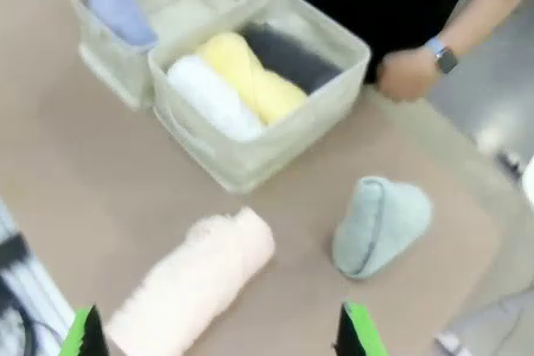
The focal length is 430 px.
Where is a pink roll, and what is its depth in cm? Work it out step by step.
Pixel: (191, 291)
Opposite edges: (160, 260), (220, 313)
Size in the image = sqrt((220 - 160)^2 + (313 - 260)^2) = 80 px
Physical size ≈ 9.9 cm
Depth = focal length * physical size / size in the image = 430 * 9.9 / 80 = 53.2 cm
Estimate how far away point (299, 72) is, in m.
0.668
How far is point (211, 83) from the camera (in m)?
0.616
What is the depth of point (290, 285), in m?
0.580
